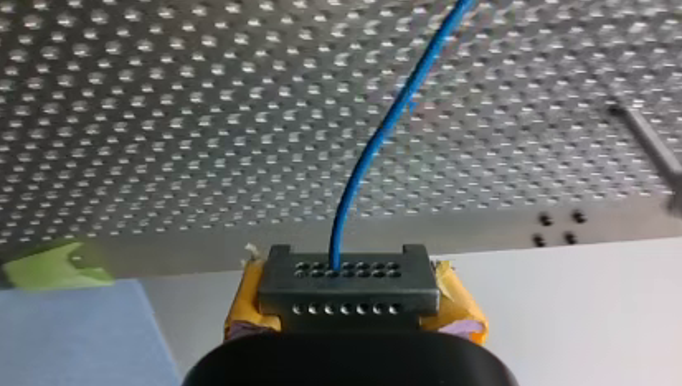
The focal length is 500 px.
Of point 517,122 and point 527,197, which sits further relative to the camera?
point 527,197

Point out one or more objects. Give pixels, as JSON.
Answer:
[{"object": "dark block", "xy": [382, 289]}]

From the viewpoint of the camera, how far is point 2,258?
452mm

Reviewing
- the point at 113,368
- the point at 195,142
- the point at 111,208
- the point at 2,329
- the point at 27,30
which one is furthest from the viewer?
the point at 113,368

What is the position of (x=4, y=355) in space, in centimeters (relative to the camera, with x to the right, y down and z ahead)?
(-36.5, 17.6, 53.1)

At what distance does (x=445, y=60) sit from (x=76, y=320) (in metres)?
0.461

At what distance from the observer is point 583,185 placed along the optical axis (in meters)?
0.420

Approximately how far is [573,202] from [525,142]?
0.299ft

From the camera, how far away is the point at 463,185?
414 mm

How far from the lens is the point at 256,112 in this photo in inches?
13.84

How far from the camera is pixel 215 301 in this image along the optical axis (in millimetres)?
543

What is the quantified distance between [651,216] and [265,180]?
1.145ft

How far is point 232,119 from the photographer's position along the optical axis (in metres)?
0.358

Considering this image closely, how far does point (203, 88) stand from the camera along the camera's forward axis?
336 mm

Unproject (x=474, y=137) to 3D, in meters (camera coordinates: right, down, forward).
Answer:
(0.101, -0.042, 0.378)

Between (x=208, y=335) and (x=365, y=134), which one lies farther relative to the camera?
(x=208, y=335)

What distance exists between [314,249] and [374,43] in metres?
0.214

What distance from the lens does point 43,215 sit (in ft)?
1.366
